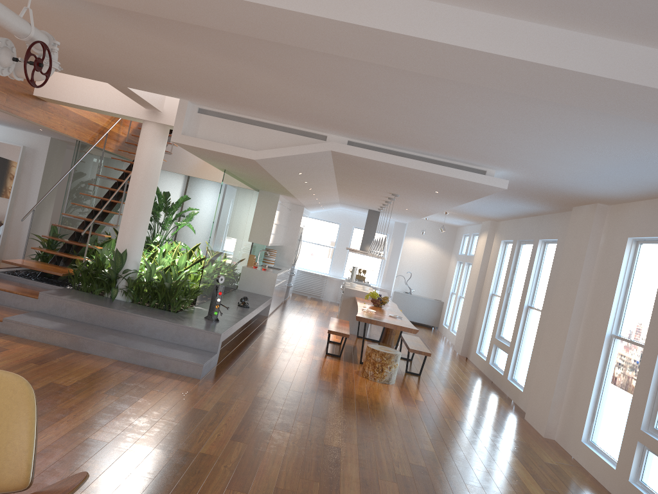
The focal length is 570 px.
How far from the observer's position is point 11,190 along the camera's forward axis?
10154mm

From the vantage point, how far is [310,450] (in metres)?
4.47

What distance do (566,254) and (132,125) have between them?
7410 mm

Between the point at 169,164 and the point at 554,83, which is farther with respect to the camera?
the point at 169,164

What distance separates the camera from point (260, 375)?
6.34 m

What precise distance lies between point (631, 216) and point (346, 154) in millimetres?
2982

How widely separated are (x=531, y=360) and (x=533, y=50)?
233 inches

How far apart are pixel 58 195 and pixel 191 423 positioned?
8664 mm

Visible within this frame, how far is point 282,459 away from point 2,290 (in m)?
4.10

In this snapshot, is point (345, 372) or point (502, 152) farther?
point (345, 372)

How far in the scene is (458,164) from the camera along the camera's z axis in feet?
19.2

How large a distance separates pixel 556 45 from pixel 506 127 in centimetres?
153

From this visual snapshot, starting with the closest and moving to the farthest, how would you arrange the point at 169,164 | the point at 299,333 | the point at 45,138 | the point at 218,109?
the point at 218,109
the point at 299,333
the point at 45,138
the point at 169,164

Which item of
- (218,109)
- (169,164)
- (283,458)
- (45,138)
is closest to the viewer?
(283,458)

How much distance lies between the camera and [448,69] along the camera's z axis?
2917mm

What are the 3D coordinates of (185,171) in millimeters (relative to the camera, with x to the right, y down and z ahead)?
(-2831, -1488, 11234)

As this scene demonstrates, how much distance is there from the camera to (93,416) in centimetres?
418

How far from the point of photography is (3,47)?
3.23 metres

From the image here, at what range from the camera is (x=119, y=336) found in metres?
6.08

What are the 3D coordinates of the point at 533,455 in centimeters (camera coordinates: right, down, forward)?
(202, 207, 565)

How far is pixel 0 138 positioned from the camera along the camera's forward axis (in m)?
10.3

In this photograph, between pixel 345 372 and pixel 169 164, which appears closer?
pixel 345 372

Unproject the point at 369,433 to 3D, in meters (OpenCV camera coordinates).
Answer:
(0.37, 1.70, 5.19)
